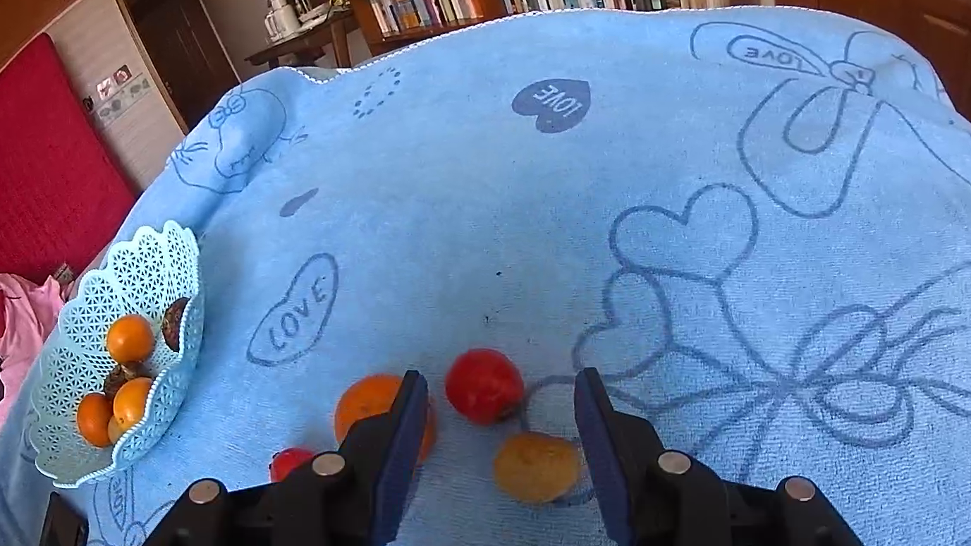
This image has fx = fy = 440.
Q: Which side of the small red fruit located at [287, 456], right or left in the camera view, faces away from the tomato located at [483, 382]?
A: left
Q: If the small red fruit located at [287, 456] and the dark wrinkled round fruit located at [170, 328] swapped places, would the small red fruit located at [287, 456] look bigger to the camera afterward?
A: no
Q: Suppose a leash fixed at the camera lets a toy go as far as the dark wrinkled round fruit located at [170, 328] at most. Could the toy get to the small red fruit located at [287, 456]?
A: yes
